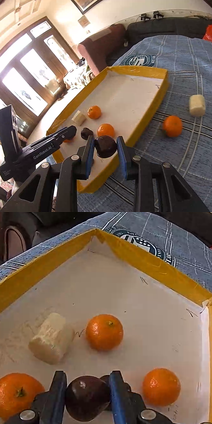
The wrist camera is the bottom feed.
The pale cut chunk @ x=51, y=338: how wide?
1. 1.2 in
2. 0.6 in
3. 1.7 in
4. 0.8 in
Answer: 1. 1.2 in
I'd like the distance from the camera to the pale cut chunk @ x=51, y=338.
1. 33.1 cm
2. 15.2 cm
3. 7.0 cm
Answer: 2. 15.2 cm
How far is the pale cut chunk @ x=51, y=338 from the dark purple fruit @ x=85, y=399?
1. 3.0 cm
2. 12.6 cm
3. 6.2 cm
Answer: 3. 6.2 cm
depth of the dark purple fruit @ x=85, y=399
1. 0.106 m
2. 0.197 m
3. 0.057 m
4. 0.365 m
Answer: 1. 0.106 m
